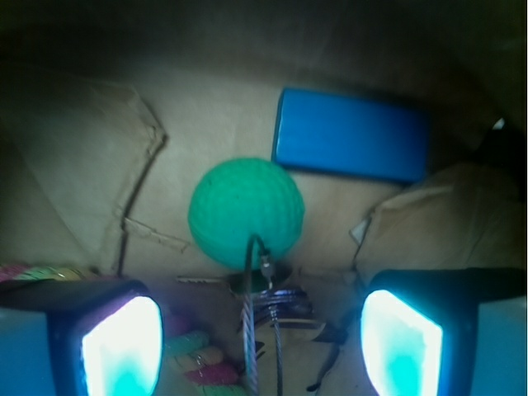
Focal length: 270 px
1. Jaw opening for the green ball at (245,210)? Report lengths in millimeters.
38
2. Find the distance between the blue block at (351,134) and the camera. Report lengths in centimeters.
10.4
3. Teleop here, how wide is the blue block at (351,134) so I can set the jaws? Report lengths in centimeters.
3.1
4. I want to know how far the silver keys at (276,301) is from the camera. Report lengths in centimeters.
9.0
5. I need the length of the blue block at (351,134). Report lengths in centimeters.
6.3
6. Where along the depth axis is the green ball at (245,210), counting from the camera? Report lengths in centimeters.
8.2
